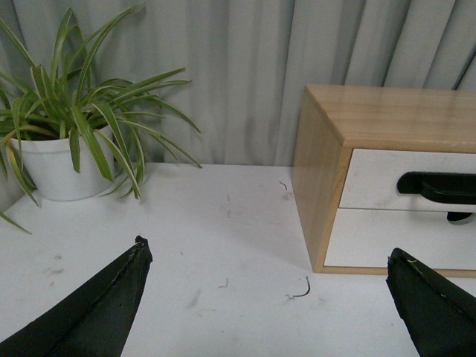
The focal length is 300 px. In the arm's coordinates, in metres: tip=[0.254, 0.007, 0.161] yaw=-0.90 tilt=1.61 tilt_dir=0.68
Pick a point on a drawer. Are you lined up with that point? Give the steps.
Drawer: pixel (376, 179)
Spot straight below the gripper: below the image
Gap right in the image ≈ 0.156 m
Gap up in the image ≈ 0.227 m
Image right, in the arm's axes = (cos(yaw), sin(yaw)) = (cos(-0.90), sin(-0.90)) = (0.622, -0.783)
Image up, in the arm's axes = (-sin(yaw), cos(yaw)) = (0.783, 0.622)
Move = gap right × image right + gap up × image up = 0.156 × (0.622, -0.783) + 0.227 × (0.783, 0.622) = (0.275, 0.019) m
Goal = tip + move = (0.254, 0.007) + (0.275, 0.019) = (0.529, 0.026) m
Length of the move = √(0.275² + 0.019²) = 0.276 m
Lined up (within 0.02 m)? 0.276 ≥ 0.02, so no
